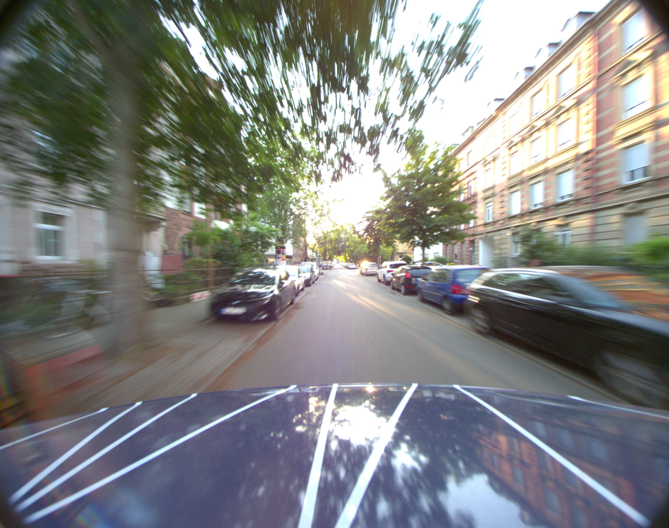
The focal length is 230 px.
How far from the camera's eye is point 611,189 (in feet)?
43.2

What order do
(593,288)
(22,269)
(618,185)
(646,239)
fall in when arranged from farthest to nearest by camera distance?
(618,185) > (646,239) > (22,269) > (593,288)

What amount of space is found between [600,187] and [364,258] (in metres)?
56.8

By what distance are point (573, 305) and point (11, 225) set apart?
1604cm

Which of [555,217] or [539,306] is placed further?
[555,217]

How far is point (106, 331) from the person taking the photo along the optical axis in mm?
3512

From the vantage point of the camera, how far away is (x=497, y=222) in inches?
889

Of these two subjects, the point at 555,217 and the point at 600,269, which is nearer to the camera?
the point at 600,269

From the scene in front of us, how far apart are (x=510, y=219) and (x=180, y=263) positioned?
24863 millimetres

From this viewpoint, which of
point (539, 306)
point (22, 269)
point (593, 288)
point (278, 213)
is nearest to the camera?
point (593, 288)

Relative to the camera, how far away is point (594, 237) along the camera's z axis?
14.0 metres

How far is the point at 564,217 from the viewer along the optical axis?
1566 centimetres

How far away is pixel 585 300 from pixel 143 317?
7.46 m

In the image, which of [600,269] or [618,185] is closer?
[600,269]

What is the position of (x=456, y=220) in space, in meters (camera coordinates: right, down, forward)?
(6.67, -2.55, 12.94)

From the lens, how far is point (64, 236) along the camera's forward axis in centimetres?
995

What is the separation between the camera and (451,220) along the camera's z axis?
12853 mm

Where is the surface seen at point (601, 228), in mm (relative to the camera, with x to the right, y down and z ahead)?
(15428, -2192, 13647)

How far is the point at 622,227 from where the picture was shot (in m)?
12.8

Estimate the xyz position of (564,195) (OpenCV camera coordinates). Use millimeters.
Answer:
(15523, -4825, 15972)

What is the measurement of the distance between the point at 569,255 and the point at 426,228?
593 centimetres

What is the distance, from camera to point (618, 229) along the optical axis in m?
12.8

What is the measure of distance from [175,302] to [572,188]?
23146 millimetres
